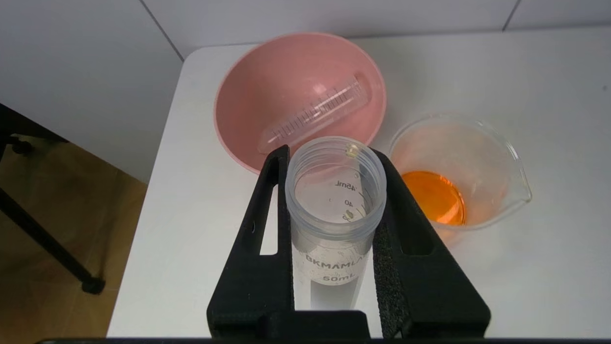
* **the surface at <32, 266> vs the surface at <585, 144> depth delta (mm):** 878
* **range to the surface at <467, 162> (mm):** 291
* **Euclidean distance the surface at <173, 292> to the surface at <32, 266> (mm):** 1284
